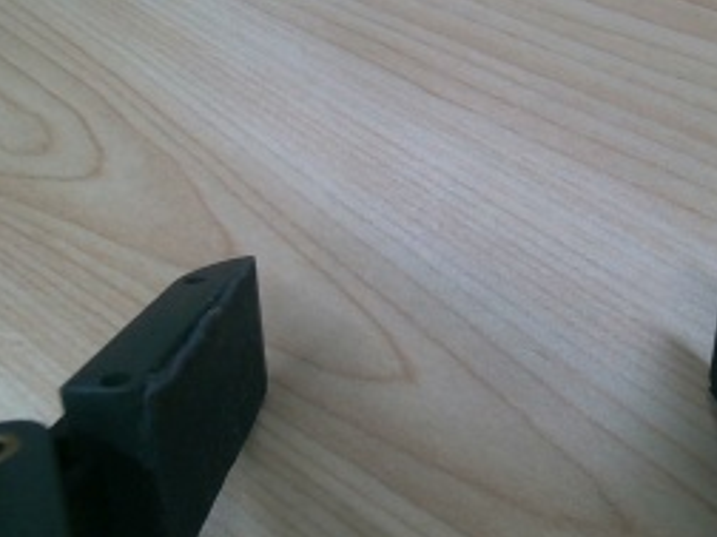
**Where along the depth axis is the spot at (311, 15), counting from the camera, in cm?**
15.1

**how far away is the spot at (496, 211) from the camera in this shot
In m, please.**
0.120

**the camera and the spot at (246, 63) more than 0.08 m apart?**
yes

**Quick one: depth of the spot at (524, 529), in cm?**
9.5

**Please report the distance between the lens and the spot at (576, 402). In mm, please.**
102

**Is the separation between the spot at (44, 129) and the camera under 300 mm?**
yes

